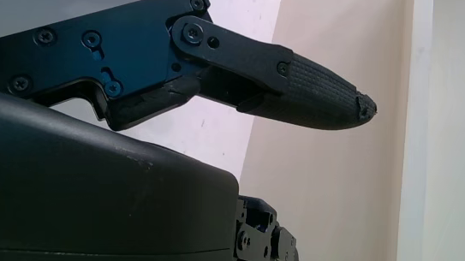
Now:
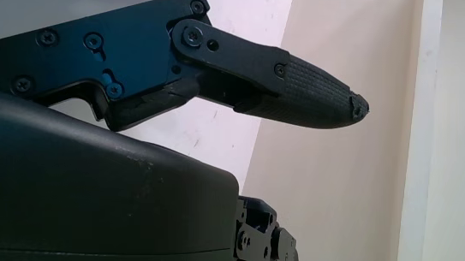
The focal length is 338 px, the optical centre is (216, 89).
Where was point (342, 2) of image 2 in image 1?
out of view
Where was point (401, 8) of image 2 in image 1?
[391, 5]
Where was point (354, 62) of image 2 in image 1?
[345, 61]
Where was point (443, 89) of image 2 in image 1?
[436, 85]
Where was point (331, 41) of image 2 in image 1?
[322, 40]
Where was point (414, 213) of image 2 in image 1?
[411, 216]
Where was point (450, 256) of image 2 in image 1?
[449, 255]
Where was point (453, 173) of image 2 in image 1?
[449, 171]
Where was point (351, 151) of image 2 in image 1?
[346, 152]
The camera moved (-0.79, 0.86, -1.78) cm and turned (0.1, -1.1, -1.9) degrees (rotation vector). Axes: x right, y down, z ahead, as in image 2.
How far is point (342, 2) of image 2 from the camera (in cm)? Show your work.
Match in image 1: out of view, so can't triangulate
Depth ≈ 73.9 cm
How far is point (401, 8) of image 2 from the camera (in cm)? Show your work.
Match in image 1: (391, 5)
Lens distortion: small
Corrected for the turn = (391, 5) rotated by (-0.1, 1.1, 1.9) degrees = (402, 11)
Disparity in y = 11 - 8 = 3 px, too small to triangulate
Depth ≈ 68.3 cm
